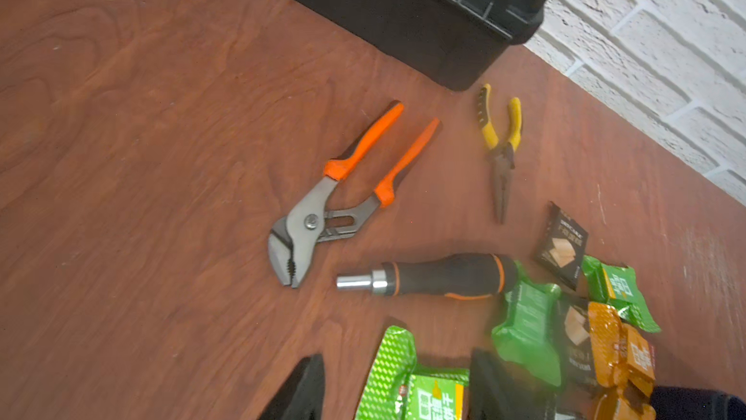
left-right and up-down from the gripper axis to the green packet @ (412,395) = right: 0.8 cm, then down: 13.5 cm
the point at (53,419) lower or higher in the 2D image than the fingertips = lower
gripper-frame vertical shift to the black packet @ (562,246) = down: 12.0 cm
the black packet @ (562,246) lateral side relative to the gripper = right
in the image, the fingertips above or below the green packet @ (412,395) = above
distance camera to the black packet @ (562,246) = 33.4 cm
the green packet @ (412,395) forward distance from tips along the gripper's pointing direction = 7.3 cm
